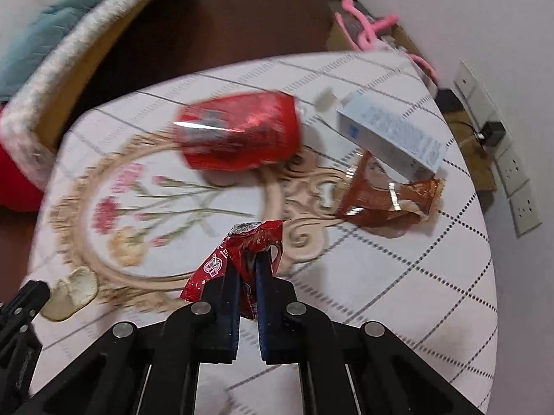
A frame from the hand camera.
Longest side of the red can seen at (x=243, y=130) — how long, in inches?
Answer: 3.9 inches
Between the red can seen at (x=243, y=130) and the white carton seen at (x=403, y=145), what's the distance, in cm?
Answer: 13.1 centimetres
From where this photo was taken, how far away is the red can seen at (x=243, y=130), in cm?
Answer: 19.1 centimetres
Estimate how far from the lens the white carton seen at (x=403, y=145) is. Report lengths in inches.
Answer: 6.9 inches
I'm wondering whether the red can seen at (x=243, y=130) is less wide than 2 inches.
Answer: no
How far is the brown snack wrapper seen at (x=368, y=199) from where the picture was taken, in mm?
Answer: 181 millimetres
